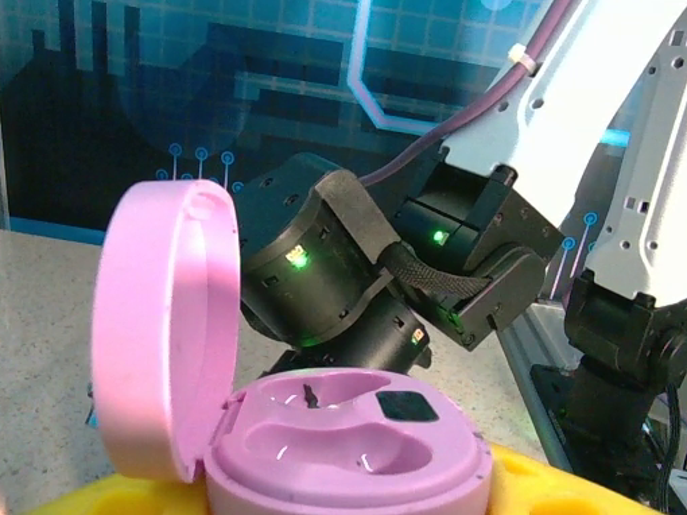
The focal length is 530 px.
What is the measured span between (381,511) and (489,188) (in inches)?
8.62

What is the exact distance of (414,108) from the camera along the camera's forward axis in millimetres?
687

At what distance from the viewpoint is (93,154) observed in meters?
0.74

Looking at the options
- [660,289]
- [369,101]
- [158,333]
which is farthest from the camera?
[369,101]

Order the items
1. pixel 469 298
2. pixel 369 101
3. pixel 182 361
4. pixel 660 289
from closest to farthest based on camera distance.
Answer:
pixel 182 361 < pixel 469 298 < pixel 660 289 < pixel 369 101

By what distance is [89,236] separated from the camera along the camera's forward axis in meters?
0.76

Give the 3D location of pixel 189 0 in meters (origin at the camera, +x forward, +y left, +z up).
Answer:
(0.665, 0.193, 0.320)

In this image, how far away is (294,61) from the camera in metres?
0.68

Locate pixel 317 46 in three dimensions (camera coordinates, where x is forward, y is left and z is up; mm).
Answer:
(671, 33, 265)

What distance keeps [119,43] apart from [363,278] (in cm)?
61.8

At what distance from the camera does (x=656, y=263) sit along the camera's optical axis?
363 mm

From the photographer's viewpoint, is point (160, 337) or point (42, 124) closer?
point (160, 337)

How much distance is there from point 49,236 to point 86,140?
0.493 feet

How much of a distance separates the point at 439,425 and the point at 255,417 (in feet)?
0.09

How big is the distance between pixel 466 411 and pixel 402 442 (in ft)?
1.39

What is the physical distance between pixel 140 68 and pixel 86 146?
13.8 centimetres

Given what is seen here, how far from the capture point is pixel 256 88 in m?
0.69

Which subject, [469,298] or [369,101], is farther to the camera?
[369,101]

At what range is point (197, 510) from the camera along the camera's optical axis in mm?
63

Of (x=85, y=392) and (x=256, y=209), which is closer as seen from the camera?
(x=256, y=209)

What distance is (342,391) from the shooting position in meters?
0.09

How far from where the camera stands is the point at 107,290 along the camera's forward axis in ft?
0.17

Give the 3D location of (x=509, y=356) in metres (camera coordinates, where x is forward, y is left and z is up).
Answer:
(0.576, -0.184, -0.110)
